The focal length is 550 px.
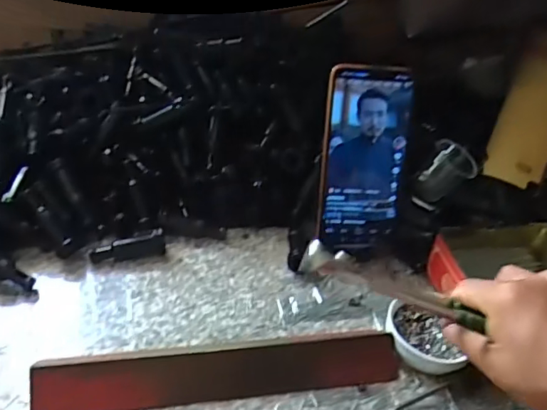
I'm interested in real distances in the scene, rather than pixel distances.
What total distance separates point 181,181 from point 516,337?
350mm

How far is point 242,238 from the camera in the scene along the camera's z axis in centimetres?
54.3

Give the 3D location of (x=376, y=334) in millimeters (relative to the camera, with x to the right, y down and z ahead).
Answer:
(81, 102, 430)

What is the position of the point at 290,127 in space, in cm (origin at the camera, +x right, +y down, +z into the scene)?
(1.8, -7.9, 56.2)

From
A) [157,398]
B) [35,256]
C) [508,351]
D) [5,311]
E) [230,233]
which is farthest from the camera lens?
[230,233]

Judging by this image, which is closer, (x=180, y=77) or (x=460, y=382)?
(x=460, y=382)

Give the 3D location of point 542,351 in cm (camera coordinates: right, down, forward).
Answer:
(15.2, 8.3, 31.0)

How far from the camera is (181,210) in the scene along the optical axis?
0.559m

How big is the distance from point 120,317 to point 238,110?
24.9 cm

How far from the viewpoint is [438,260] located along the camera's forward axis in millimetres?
503

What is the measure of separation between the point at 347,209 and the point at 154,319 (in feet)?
0.649

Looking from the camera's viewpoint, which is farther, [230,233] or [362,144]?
[230,233]

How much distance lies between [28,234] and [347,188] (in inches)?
11.37

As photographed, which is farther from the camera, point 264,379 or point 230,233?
point 230,233

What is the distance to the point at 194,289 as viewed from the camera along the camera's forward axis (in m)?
0.477

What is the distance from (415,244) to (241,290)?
17.4 centimetres

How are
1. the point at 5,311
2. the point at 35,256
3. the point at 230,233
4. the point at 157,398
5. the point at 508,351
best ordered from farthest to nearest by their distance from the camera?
1. the point at 230,233
2. the point at 35,256
3. the point at 5,311
4. the point at 157,398
5. the point at 508,351

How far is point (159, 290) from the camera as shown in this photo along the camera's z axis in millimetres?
472

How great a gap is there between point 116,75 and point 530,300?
46.0 cm

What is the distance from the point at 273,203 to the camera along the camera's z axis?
0.545 metres

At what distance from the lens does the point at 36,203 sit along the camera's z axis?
0.487 metres

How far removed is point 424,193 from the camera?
567 millimetres

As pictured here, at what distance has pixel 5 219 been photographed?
1.551ft
